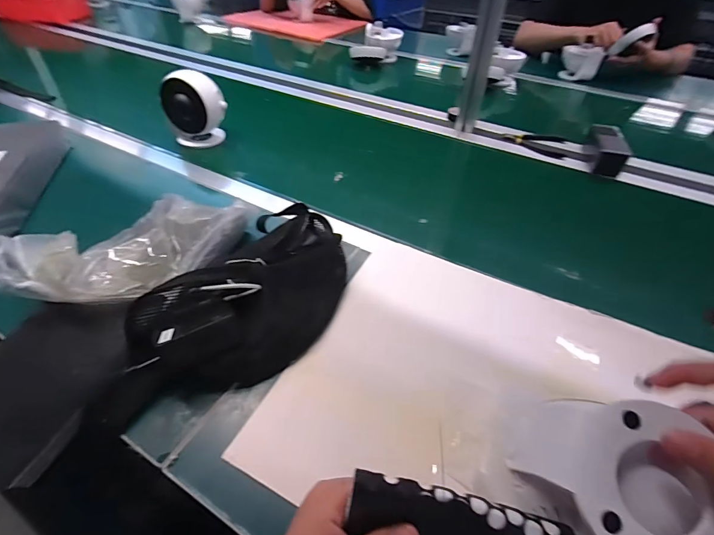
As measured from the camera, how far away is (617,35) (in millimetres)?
1069

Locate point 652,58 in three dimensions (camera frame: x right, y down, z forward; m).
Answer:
(0.989, -0.699, 1.190)

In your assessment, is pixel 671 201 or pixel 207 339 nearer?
pixel 207 339

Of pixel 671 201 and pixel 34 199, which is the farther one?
pixel 34 199

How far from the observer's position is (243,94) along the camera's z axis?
1.099 metres

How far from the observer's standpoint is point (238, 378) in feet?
1.246

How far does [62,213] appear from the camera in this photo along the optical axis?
0.892 metres

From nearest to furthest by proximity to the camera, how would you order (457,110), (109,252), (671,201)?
(109,252)
(671,201)
(457,110)

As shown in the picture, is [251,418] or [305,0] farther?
[305,0]

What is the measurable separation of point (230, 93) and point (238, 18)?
812 mm

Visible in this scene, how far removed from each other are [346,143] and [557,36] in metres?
0.817

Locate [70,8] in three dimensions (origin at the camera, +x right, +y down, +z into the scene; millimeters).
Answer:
(-1138, -1026, 1447)

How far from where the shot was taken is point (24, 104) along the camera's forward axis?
36.39 inches

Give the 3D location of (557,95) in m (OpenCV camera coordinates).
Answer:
(0.689, -0.589, 1.227)

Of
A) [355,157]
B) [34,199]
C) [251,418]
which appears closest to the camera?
[251,418]

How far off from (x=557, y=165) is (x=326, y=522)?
2.711 ft

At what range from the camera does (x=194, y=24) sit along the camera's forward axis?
157.7 centimetres

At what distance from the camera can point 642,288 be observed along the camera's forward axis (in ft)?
1.636

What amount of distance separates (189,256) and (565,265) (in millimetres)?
646

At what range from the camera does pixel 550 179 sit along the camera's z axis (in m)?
0.794

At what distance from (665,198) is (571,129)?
2.962 ft

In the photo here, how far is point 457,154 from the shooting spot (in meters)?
0.960

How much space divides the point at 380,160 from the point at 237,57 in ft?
3.470
